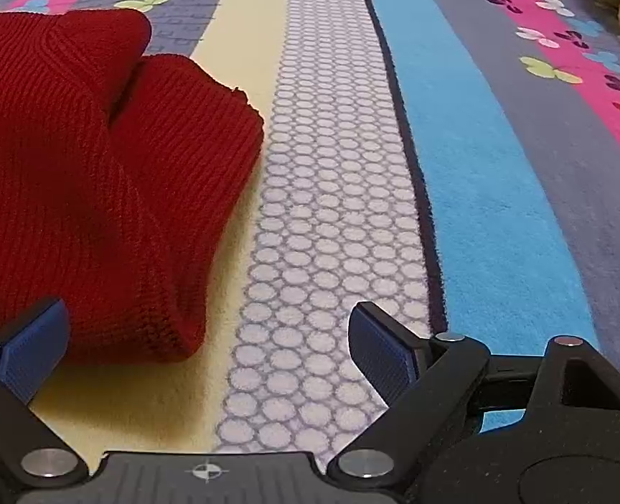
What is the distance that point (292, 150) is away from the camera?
15.64 inches

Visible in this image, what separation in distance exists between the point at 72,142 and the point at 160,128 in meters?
0.076

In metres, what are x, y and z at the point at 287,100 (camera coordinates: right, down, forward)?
(-0.018, -0.130, 0.452)

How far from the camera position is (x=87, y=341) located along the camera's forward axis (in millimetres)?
210

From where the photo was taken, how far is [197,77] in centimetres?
37.7

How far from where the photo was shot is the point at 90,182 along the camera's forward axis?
9.27 inches

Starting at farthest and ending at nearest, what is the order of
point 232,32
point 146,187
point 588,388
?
point 232,32, point 146,187, point 588,388

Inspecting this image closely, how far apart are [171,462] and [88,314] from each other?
6.57 inches

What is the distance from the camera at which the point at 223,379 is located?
0.257 metres

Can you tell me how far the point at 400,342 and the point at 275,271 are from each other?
206mm

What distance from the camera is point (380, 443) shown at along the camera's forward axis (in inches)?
2.66

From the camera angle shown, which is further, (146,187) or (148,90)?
(148,90)

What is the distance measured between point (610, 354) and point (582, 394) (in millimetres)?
242

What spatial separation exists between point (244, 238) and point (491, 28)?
521 millimetres

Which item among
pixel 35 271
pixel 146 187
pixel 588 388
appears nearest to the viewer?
pixel 588 388

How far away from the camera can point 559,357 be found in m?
0.089

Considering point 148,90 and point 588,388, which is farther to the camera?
point 148,90

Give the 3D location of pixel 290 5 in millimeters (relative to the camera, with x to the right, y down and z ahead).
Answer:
(-18, -315, 643)

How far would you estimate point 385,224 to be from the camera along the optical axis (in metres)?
0.348

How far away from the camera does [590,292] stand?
31.8 centimetres

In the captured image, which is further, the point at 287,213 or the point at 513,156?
the point at 513,156

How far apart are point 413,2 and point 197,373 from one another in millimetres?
626

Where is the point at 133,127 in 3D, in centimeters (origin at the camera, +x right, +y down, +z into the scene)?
(-10.7, -7.5, 30.9)
